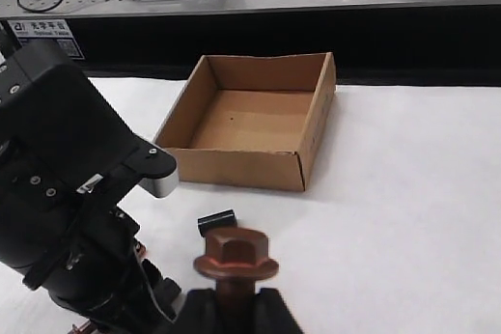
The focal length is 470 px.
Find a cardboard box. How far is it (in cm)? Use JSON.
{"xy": [251, 120], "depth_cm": 50.5}
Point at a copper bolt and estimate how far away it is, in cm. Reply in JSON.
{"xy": [236, 262], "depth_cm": 10.6}
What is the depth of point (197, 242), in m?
0.418
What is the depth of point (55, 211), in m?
0.254
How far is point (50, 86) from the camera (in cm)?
22.0
